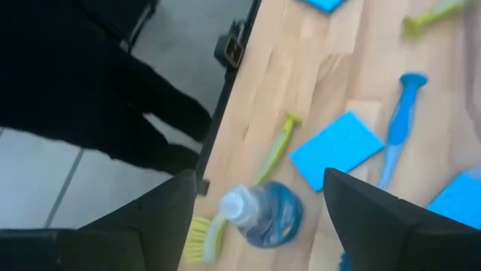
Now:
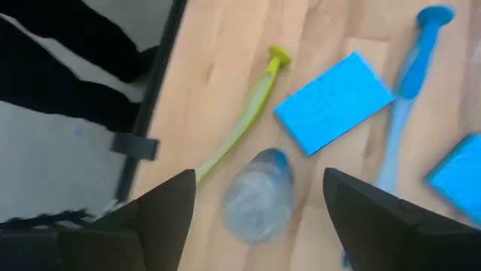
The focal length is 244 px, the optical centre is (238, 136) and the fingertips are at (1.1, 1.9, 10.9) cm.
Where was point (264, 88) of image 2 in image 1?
[281, 141]
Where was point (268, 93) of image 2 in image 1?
[285, 145]
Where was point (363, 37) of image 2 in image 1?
[359, 99]
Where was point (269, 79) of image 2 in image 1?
[284, 134]
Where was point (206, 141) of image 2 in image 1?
[241, 181]
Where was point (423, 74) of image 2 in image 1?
[407, 125]
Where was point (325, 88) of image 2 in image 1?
[327, 139]
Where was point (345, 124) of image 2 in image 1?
[343, 166]
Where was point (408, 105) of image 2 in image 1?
[397, 150]
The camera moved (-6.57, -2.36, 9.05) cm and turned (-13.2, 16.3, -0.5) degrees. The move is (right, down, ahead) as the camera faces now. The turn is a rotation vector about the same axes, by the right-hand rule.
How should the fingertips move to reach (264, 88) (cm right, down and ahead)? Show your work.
In image 1: (281, 141)
Lens distortion: small
Without the rotation = (281, 141) rotated by (13.2, -16.3, 0.5) degrees = (211, 84)
Disparity in x = 211 − 264 = -53 px
Pixels from centre = 211 − 238 = -27 px
Depth = (focal length × move right − pixels from centre × move ahead) ÷ disparity = (244 × (-6.57) − (-27) × 9.05) ÷ (-53) = (-1603.08 − (-244.35)) ÷ (-53) = -1358.73 ÷ (-53) = 25.6 cm
Right of the camera = (x − centre x) × depth ÷ focal length = (264 − 238) × 25.6 ÷ 244 = 2.7 cm
Down from the camera = (y − centre y) × depth ÷ focal length = (88 − 136) × 25.6 ÷ 244 = -5.0 cm
Offset = (right, down, depth) − fingertips = (2.7, -5.0, 25.6) − (1.1, 1.9, 10.9) = (1.6, -6.9, 14.7) cm
Between the fingers? no
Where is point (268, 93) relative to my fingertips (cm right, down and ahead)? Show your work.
In image 1: (285, 145)
Lens distortion: small
Without the rotation = (285, 145) rotated by (13.2, -16.3, 0.5) degrees = (215, 88)
Disparity in x = 215 − 268 = -53 px
Pixels from centre = 215 − 238 = -23 px
Depth = (focal length × move right − pixels from centre × move ahead) ÷ disparity = (244 × (-6.57) − (-23) × 9.05) ÷ (-53) = (-1603.08 − (-208.15)) ÷ (-53) = -1394.93 ÷ (-53) = 26.3 cm
Right of the camera = (x − centre x) × depth ÷ focal length = (268 − 238) × 26.3 ÷ 244 = 3.2 cm
Down from the camera = (y − centre y) × depth ÷ focal length = (93 − 136) × 26.3 ÷ 244 = -4.6 cm
Offset = (right, down, depth) − fingertips = (3.2, -4.6, 26.3) − (1.1, 1.9, 10.9) = (2.1, -6.5, 15.4) cm
Between the fingers? no
